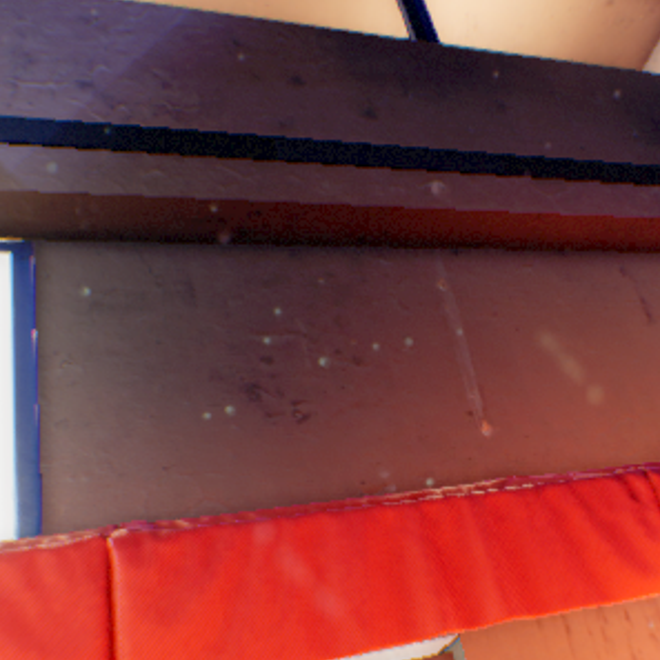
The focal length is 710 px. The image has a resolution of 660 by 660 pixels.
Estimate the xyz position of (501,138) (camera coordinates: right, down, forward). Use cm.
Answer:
(101, -106, 420)

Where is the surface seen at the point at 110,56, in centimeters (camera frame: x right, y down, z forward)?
(-100, -126, 394)

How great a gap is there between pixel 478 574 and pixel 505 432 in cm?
184

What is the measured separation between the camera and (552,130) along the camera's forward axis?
4360mm

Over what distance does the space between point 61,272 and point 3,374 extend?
0.60m

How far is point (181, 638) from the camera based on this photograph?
1.36 metres

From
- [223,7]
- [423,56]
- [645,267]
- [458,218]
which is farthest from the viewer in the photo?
[223,7]

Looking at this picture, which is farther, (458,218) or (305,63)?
(305,63)

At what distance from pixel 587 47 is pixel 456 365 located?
4.59m

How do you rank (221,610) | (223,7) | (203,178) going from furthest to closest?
(223,7) → (203,178) → (221,610)

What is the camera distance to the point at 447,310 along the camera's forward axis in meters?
3.72

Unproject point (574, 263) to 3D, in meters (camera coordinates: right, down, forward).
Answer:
(1.45, -0.38, 4.12)

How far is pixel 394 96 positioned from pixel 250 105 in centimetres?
83

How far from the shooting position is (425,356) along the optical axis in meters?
3.51

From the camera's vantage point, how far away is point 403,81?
4333 mm

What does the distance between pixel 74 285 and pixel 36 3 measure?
1.53 m

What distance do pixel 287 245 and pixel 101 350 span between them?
1.06 meters

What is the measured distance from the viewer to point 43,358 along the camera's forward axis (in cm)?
317

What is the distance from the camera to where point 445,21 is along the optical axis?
6386mm

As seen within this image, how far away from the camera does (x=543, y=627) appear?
8.02 ft

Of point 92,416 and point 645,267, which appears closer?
point 92,416

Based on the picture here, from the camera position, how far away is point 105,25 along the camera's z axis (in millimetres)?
4077

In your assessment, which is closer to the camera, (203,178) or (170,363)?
(170,363)
